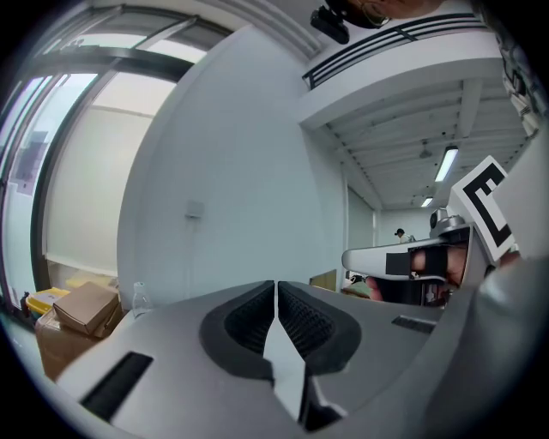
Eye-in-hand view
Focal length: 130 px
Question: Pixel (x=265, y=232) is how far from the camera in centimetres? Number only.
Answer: 91

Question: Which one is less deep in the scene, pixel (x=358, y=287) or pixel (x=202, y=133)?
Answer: pixel (x=202, y=133)

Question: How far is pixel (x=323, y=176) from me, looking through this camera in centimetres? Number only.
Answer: 149

